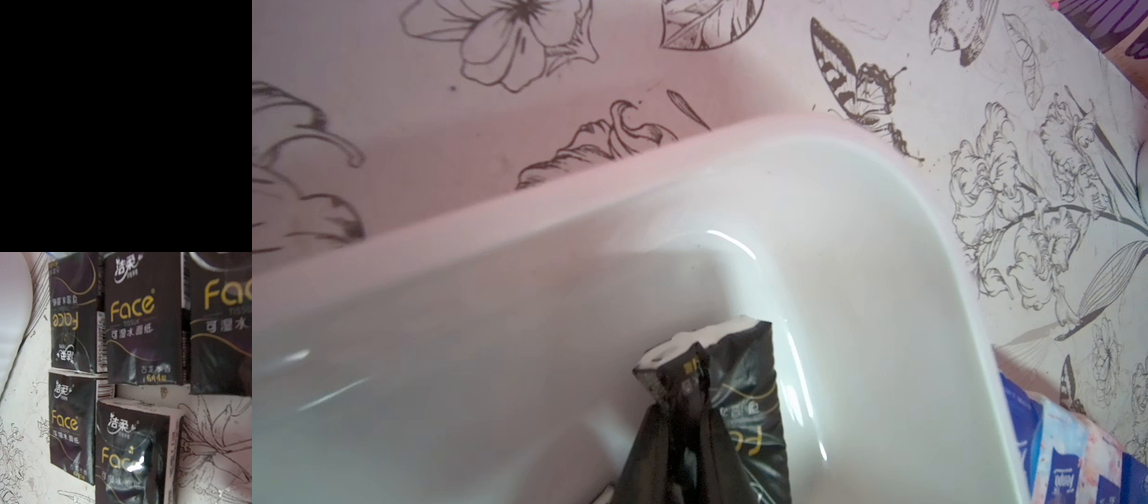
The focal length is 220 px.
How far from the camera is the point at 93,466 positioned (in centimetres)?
13.2

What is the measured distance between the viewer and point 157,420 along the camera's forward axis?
100 mm

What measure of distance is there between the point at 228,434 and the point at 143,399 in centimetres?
5.2

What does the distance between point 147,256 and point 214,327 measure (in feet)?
0.145

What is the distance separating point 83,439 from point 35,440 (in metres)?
0.102

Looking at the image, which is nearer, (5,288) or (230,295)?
(230,295)

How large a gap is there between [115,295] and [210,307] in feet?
0.166

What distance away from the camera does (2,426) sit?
0.257 metres

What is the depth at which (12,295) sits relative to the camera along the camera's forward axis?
0.587 ft

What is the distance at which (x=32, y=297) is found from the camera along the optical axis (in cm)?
19.7

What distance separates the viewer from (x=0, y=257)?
0.173m

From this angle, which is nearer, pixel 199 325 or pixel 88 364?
pixel 199 325

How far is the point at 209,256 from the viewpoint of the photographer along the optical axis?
0.082 m

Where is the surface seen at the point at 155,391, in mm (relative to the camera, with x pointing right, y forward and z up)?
(17, 127, -8)

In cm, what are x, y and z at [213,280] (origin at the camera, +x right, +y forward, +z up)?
(3.3, 8.1, 3.3)

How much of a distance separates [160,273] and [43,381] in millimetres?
143

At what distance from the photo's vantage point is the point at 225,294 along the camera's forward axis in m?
0.078

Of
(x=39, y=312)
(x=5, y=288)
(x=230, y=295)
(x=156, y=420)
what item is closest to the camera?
(x=230, y=295)

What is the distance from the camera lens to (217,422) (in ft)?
0.341

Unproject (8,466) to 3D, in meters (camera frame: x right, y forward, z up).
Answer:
(-0.133, 0.255, -0.095)

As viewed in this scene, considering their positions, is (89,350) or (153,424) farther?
(89,350)

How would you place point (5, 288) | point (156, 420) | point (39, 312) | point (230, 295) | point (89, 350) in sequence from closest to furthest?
point (230, 295) < point (156, 420) < point (89, 350) < point (5, 288) < point (39, 312)

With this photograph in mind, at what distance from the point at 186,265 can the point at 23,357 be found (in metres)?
0.178
